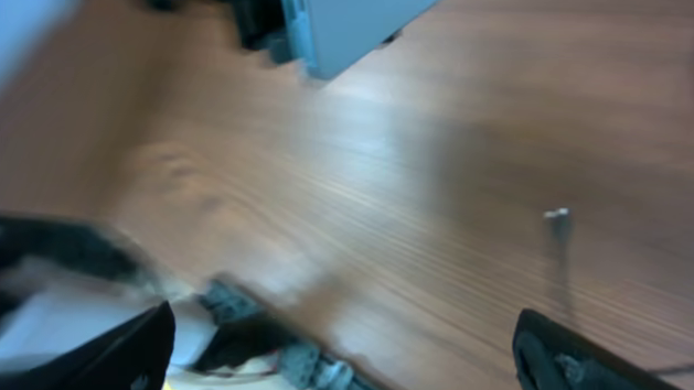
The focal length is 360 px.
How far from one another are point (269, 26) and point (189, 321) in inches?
12.25

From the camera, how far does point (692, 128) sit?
14.06 inches

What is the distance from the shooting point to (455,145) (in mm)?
469

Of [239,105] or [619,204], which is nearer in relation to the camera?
[619,204]

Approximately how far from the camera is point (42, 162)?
693mm

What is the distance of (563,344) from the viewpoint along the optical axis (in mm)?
75

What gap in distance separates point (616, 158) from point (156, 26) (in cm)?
88.0

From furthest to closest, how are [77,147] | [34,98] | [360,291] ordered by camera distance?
[77,147] → [34,98] → [360,291]

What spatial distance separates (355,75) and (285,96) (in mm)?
140

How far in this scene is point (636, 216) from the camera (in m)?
0.36

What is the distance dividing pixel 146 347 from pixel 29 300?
0.777ft

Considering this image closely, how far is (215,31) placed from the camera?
0.77m

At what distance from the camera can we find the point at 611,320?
1.174 feet

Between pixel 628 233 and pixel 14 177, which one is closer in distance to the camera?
pixel 628 233

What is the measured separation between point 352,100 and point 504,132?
0.23 meters

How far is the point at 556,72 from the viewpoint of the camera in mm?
427

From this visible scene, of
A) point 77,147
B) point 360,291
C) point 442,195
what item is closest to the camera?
point 442,195

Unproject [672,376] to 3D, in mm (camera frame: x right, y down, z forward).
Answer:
(299, 167, 330)

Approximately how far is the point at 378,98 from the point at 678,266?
0.40m

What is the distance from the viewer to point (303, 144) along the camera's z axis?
1.935 feet

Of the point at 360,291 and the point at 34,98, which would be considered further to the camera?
the point at 34,98

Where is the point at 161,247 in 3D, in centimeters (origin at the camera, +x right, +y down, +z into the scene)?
(-37.4, 10.6, 71.6)

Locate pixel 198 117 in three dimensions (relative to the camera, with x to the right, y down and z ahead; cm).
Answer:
(-30.9, -16.2, 73.9)
